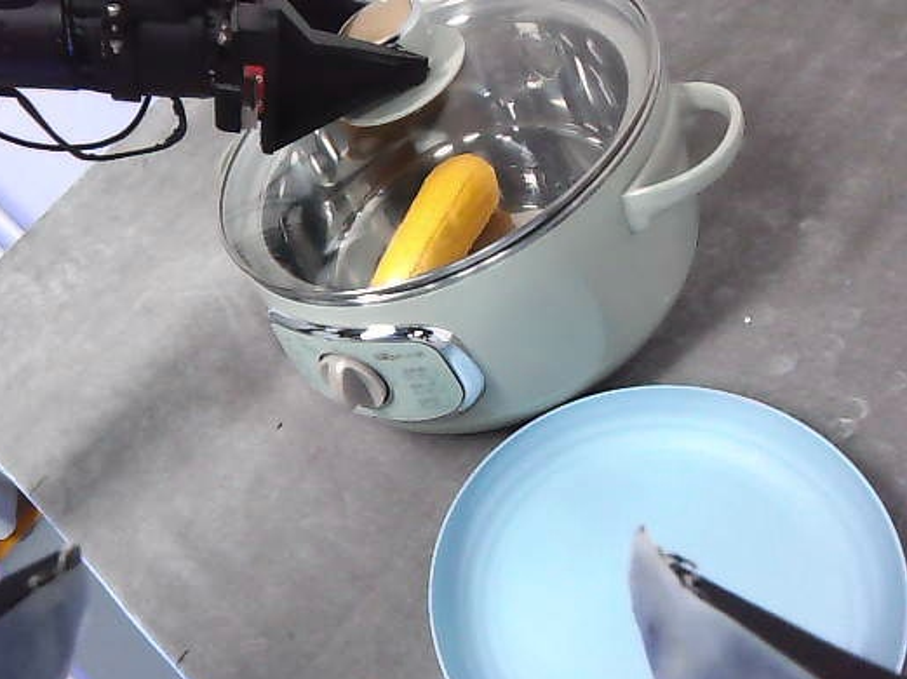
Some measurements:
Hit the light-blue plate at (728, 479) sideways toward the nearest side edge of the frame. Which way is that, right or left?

right

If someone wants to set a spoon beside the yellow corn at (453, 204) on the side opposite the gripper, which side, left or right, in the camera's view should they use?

right

